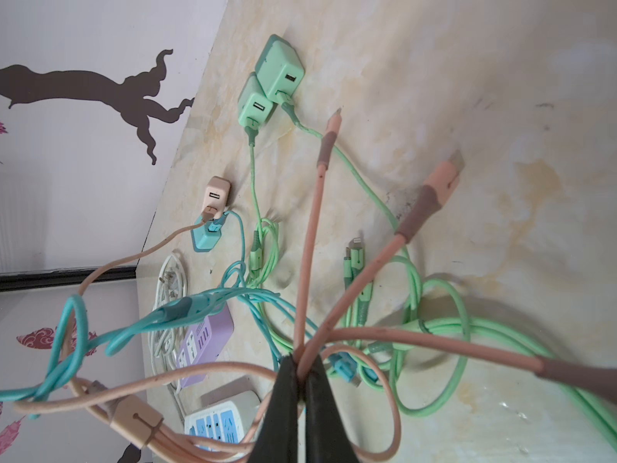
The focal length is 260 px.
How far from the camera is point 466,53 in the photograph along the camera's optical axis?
14.8 cm

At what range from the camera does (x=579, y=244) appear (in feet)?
0.387

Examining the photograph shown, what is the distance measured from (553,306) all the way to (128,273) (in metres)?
1.037

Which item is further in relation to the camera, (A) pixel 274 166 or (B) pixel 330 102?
(A) pixel 274 166

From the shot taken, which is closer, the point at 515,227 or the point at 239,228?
the point at 515,227

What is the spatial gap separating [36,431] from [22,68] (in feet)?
2.418

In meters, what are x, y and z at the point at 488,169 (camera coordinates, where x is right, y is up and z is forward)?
(0.097, 0.031, 0.141)

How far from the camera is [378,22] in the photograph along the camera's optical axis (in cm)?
18.9

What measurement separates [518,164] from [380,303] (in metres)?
0.111

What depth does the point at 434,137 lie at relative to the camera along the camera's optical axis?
0.161 meters

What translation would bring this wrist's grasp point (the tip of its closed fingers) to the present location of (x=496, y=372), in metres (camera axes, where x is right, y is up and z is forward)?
(0.101, -0.022, 0.044)

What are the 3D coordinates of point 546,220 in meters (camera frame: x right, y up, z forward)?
(0.112, 0.005, 0.125)

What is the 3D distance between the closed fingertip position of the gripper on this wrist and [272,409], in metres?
0.027

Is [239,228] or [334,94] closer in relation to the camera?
[334,94]

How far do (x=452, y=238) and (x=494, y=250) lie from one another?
2.1 cm

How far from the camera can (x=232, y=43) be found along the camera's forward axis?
36.2cm

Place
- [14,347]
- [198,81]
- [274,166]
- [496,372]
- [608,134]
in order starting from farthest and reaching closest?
[14,347]
[198,81]
[274,166]
[496,372]
[608,134]

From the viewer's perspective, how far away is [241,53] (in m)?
0.341

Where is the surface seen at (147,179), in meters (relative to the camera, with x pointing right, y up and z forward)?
(-0.405, 0.121, 0.632)

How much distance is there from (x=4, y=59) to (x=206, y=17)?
0.310 metres

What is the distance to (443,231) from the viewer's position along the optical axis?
158 millimetres

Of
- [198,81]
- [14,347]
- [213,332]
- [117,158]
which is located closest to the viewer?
[213,332]

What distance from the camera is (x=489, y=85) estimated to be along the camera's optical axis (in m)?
0.140

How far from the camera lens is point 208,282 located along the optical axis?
41.4 cm

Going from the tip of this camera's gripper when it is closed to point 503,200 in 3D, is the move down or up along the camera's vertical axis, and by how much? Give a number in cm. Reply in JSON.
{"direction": "up", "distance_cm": 6.1}

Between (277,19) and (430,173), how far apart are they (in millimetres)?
247

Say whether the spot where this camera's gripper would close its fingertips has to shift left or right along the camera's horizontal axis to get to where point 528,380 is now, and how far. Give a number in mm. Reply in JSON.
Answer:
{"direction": "right", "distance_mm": 109}
